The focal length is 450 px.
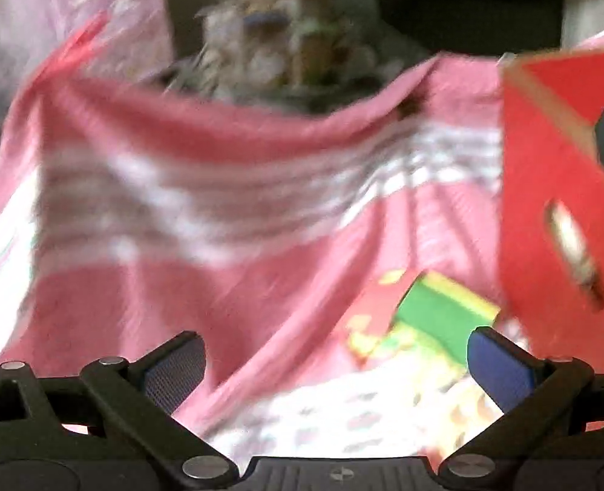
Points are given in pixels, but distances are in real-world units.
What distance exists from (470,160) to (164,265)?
1.248 ft

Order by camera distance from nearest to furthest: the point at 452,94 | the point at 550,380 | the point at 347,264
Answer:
the point at 550,380, the point at 347,264, the point at 452,94

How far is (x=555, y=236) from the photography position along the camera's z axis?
10.80 inches

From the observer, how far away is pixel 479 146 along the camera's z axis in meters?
0.520

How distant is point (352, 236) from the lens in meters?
0.451

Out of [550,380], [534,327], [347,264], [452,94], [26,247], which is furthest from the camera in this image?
[452,94]

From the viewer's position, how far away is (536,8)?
0.589 metres

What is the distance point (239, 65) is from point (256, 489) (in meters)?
0.566

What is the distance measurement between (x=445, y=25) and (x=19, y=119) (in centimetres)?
61.3

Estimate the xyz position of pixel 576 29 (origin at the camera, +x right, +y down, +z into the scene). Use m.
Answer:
(0.456, -0.361, 0.591)

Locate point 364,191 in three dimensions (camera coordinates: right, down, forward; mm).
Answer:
(67, -58, 481)

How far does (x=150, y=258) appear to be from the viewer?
1.011 ft

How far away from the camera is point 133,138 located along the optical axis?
286mm

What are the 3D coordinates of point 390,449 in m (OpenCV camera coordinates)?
(0.073, 0.176, 0.355)

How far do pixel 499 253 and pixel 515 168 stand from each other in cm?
12.4

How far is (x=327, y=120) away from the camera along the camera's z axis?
412 mm

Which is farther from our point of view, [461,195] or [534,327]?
[461,195]

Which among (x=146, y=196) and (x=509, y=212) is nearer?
(x=146, y=196)

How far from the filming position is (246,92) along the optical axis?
54.3cm

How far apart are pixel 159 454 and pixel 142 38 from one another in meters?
0.796

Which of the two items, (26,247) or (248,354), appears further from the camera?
(248,354)

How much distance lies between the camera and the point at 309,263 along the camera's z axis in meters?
0.434

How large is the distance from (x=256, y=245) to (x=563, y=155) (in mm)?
247
